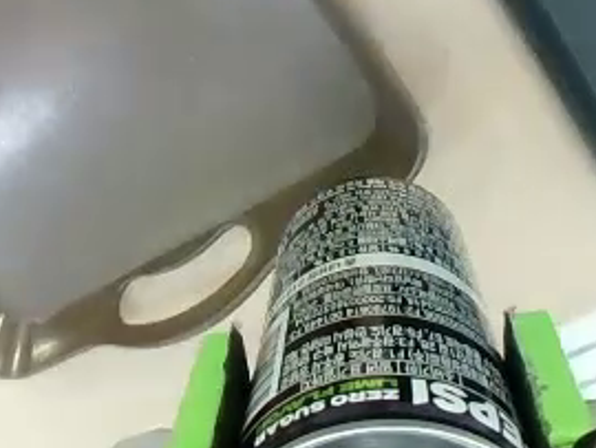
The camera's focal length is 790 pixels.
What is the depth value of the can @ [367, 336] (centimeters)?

12 centimeters

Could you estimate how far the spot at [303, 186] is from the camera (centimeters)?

35 centimeters

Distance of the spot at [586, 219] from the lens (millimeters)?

340 millimeters

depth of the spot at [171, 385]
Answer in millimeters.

430 millimeters

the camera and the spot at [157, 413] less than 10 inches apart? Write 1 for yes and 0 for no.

0

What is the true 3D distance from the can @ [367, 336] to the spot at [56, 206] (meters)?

0.29 meters

